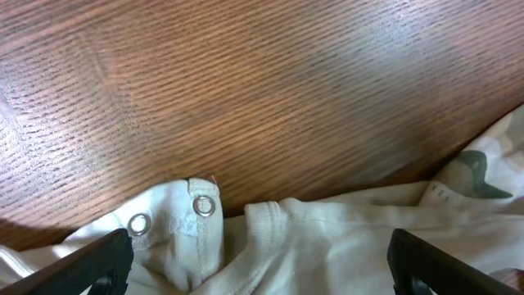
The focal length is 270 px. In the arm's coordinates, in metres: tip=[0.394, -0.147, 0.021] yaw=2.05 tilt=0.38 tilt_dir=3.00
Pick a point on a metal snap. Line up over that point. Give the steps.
Metal snap: pixel (202, 201)
Where the gripper would land: (246, 213)
Offset right in the image ~ -0.020 m
Offset up in the image ~ 0.007 m
Image right, in the arm's axes = (cos(yaw), sin(yaw)) = (cos(2.05), sin(2.05)) = (-0.461, 0.887)
Image up, in the arm's axes = (-sin(yaw), cos(yaw)) = (-0.887, -0.461)
Move = offset right * image right + offset up * image up = -0.020 * (-0.461, 0.887) + 0.007 * (-0.887, -0.461) = (0.003, -0.021) m
New position = tip + move = (0.394, -0.147) + (0.003, -0.021) = (0.397, -0.168) m
Distance to move = sqrt(0.003**2 + (-0.021)**2) = 0.021 m
Lined up already (within 0.02 m)? 0.021 >= 0.02, so no
